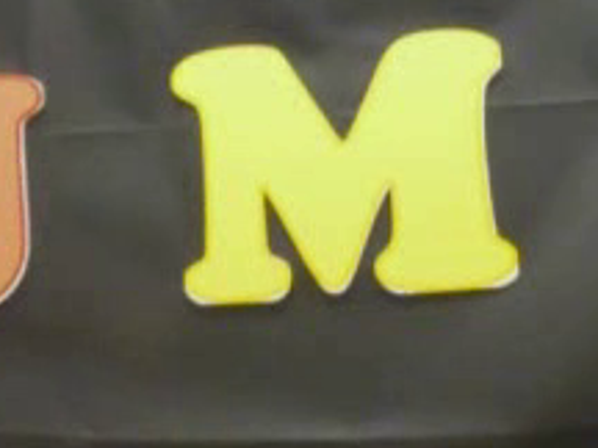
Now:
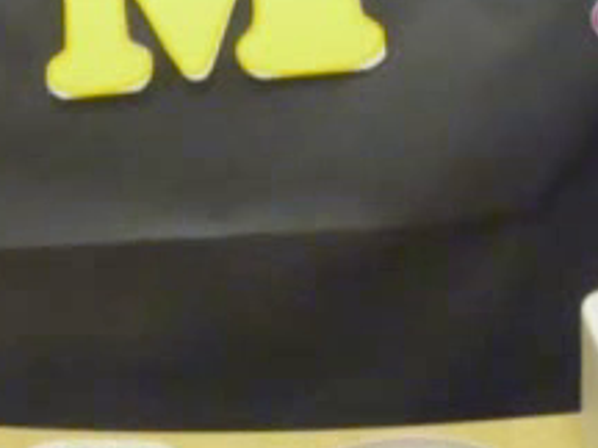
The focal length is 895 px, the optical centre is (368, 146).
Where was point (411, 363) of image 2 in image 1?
out of view
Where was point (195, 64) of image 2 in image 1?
[333, 279]
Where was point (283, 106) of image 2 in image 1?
[419, 319]
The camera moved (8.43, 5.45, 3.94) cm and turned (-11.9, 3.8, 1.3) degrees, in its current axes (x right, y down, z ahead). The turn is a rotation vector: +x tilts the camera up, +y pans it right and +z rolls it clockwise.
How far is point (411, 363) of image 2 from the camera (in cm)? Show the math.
Match in image 1: out of view, so can't triangulate
Depth by eye ~ 95.0 cm
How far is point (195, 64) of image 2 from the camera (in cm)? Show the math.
Match in image 1: (333, 279)
Lens distortion: too large to triangulate
Depth by eye ~ 91.8 cm
